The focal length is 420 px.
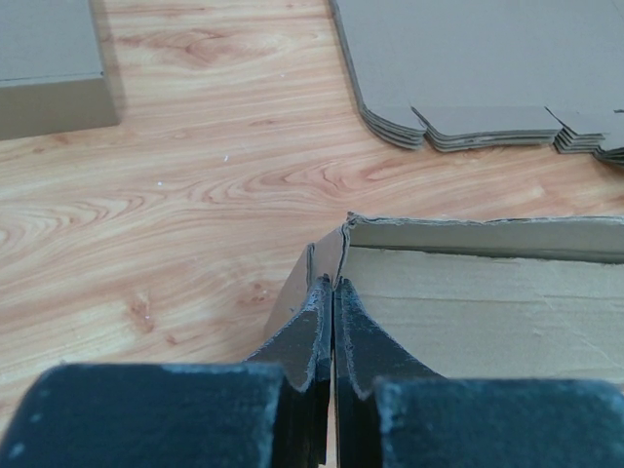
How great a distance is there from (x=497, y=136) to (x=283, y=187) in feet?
0.798

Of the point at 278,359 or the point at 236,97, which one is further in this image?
the point at 236,97

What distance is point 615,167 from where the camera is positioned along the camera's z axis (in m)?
0.504

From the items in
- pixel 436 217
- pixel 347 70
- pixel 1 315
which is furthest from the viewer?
pixel 347 70

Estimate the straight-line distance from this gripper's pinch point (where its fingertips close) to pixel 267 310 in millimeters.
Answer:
210

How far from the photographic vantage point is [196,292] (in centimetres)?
34.5

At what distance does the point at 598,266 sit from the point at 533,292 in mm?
45

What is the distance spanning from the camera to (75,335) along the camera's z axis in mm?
316

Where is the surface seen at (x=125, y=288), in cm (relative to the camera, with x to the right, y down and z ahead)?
(-14.5, 4.2, 33.7)

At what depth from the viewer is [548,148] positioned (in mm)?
494

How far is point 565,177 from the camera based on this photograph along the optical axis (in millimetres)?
479

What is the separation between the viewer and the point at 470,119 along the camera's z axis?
0.457m

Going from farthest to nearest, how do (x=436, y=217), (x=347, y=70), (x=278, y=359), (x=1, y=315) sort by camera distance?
1. (x=347, y=70)
2. (x=436, y=217)
3. (x=1, y=315)
4. (x=278, y=359)

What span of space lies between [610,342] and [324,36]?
0.439 meters

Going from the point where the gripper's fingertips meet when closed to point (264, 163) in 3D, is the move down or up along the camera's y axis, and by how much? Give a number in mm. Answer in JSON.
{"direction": "up", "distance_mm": 87}

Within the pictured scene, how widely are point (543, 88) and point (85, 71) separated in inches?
20.05

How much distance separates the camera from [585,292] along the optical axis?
19.9 centimetres

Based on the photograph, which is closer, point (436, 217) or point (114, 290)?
point (114, 290)

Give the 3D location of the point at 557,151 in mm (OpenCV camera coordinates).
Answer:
(300, -101, 495)

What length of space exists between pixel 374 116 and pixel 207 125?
168mm

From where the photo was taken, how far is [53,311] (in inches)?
12.63

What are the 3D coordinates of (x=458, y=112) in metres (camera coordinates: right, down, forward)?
(0.165, -0.136, 0.463)

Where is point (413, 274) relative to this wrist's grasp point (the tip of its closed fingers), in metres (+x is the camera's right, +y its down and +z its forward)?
(0.038, -0.001, 0.037)

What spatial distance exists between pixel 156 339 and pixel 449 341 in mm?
233

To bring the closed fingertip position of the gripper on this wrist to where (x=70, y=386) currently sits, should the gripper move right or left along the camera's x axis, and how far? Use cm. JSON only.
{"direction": "left", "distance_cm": 2.7}

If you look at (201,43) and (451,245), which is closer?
(451,245)

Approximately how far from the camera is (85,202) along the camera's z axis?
360mm
